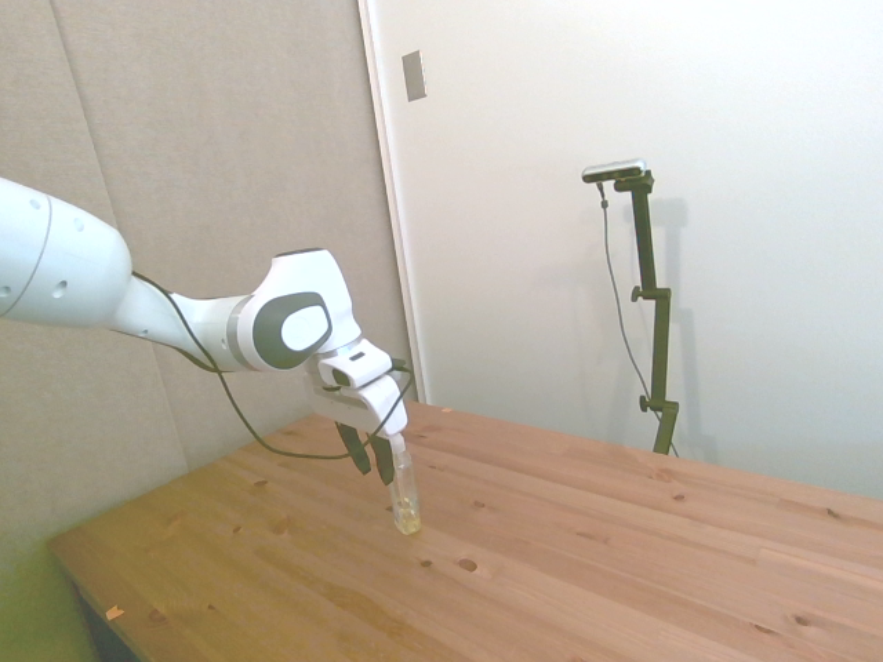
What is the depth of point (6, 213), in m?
0.409
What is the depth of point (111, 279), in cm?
47.3
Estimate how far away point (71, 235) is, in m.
0.442
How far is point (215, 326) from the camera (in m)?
0.643
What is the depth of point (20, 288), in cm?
43.0
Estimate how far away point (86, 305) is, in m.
0.463
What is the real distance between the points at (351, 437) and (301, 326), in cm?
24.4
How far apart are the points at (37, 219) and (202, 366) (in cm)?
29.6
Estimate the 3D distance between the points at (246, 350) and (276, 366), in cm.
3.7
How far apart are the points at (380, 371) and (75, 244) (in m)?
0.353
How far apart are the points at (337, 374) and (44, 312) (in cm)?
31.9
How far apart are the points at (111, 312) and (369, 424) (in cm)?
33.1
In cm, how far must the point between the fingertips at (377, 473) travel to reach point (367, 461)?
3.4
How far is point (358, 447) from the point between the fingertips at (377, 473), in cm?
4.9
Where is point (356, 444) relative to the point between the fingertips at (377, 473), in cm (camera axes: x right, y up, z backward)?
-3.2, 4.1, -1.0
